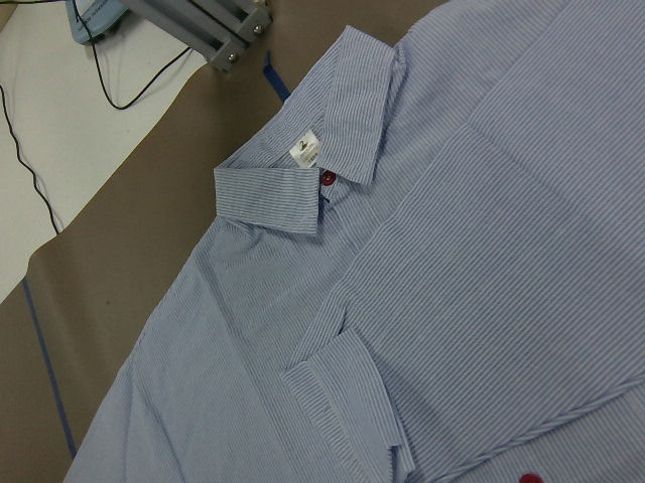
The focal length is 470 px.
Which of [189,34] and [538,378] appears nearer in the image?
[538,378]

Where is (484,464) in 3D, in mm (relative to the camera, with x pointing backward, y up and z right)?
(-276, -133, 95)

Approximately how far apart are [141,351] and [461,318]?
0.307 m

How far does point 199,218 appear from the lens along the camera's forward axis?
42.8 cm

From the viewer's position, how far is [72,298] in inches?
20.15

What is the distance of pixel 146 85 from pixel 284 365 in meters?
0.481

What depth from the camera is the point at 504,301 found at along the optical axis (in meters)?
0.284

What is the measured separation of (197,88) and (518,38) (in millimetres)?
284

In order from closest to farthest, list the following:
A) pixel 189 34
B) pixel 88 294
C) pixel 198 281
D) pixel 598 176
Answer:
pixel 598 176 → pixel 189 34 → pixel 198 281 → pixel 88 294

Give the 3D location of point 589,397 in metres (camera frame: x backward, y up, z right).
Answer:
(-0.254, -0.087, 0.145)

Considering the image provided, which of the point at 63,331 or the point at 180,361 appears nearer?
the point at 180,361

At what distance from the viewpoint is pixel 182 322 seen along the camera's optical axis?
42.2cm

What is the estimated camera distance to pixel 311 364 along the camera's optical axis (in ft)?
1.125

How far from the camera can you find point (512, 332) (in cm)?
27.9

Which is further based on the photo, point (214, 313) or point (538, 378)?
point (214, 313)

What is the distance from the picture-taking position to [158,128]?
46.8 cm

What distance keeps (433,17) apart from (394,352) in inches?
9.16

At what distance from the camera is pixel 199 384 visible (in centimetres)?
40.4

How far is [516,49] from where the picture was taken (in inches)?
11.83

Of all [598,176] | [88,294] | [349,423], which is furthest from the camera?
[88,294]

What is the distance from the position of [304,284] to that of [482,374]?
143 mm

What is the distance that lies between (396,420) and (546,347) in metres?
0.103

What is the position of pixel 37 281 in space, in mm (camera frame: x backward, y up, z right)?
(-549, -49, -338)
